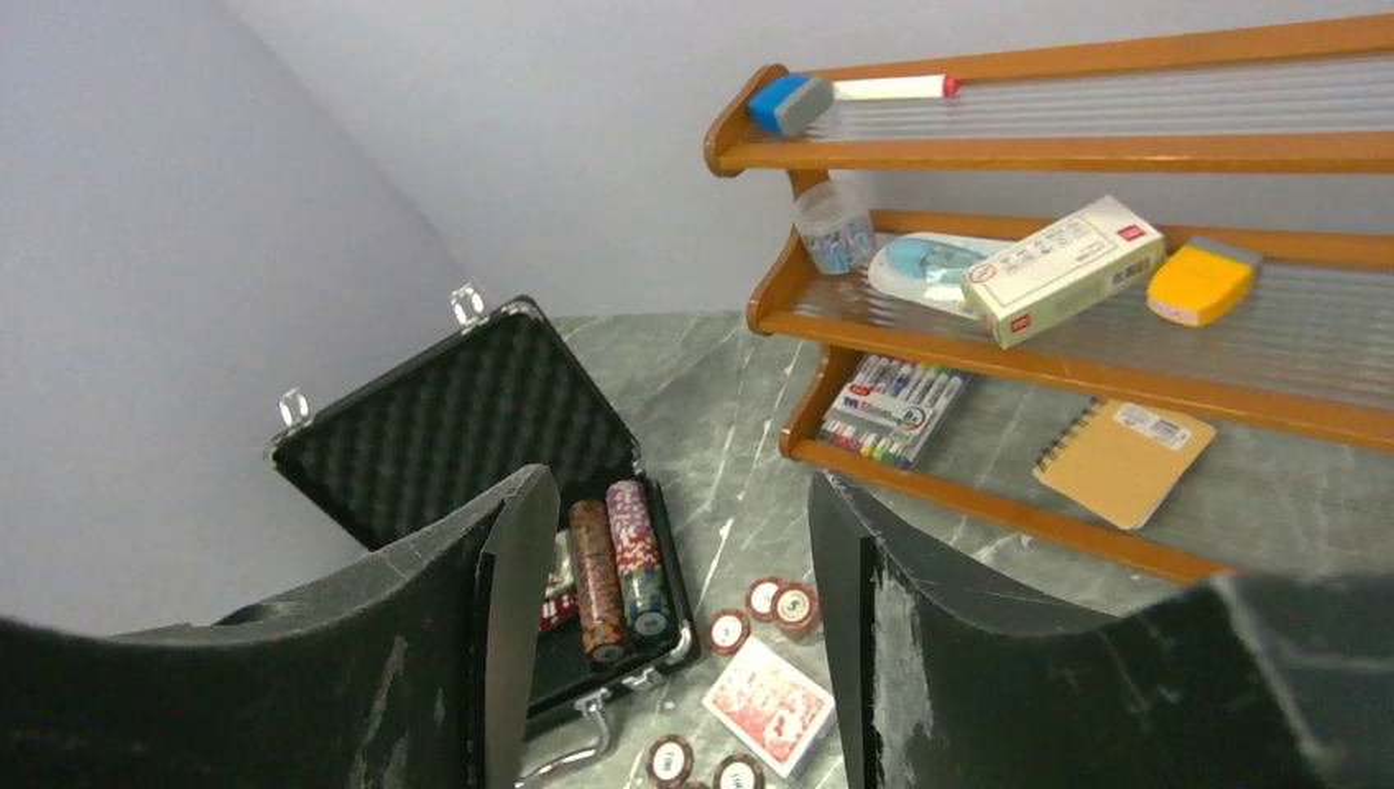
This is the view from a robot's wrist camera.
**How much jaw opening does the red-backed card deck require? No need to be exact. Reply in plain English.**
From the image, the width of the red-backed card deck is estimated at 9 centimeters.

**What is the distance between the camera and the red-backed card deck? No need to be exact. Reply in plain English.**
The camera sees the red-backed card deck at a depth of 54 centimeters.

